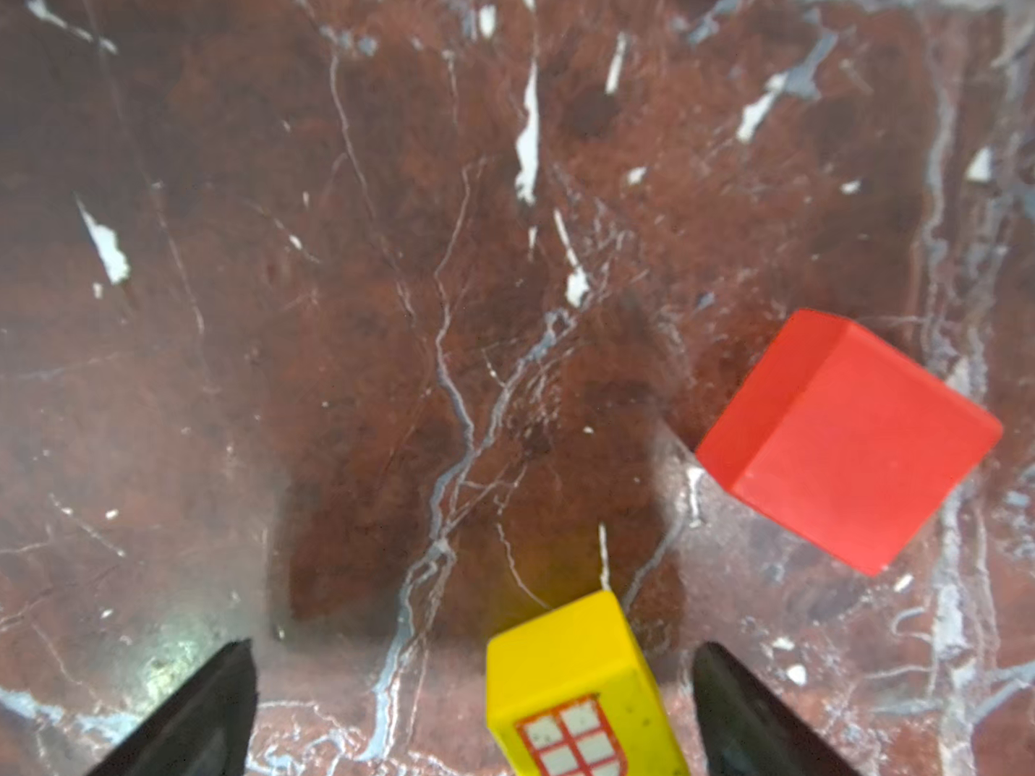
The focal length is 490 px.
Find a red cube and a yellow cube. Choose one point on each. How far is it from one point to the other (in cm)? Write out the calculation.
Red cube: pixel (845, 441), depth ≈ 7.5 cm
Yellow cube: pixel (575, 712), depth ≈ 8.5 cm
Offset across the image ≈ 6.0 cm
Depth offset = 8.5 - 7.5 = 1.0 cm
Total distance = sqrt(offset across the image^2 + depth offset^2) = sqrt(6.0^2 + 1.0^2) = 6.1 cm
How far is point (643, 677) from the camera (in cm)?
8.4
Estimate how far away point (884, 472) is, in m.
0.076
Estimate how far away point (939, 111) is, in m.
0.076
